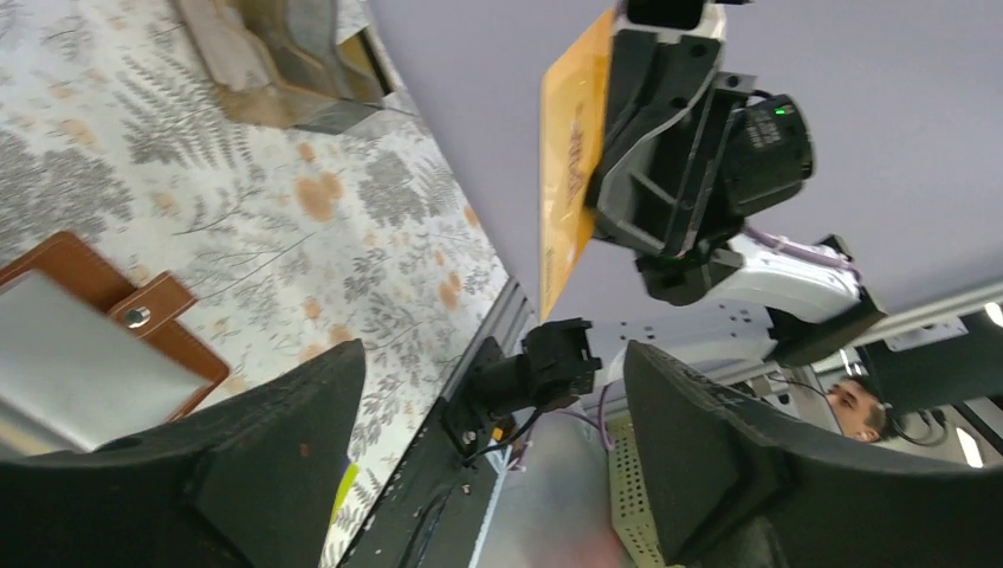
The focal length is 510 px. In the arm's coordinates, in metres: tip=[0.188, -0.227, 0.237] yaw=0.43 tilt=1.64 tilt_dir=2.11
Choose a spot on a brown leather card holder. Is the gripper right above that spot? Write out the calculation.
Brown leather card holder: pixel (144, 308)
Where the gripper would land: (70, 525)
Offset right in the picture ≈ -0.041 m, ignoring height (the point only appears right of the landing spot because of the viewpoint)
Offset up in the picture ≈ 0.078 m
Picture right, in the arm's axes = (cos(yaw), sin(yaw)) = (cos(0.43), sin(0.43)) = (0.909, 0.417)
Picture up, in the arm's axes = (-sin(yaw), cos(yaw)) = (-0.417, 0.909)
Move = offset right · picture right + offset up · picture up = -0.041 · (0.909, 0.417) + 0.078 · (-0.417, 0.909) = (-0.070, 0.054) m
Goal = tip + move = (0.188, -0.227) + (-0.070, 0.054) = (0.118, -0.173) m
Distance to move = √((-0.070)² + 0.054²) = 0.088 m
Lined up (within 0.02 m)? 0.088 ≥ 0.02, so no
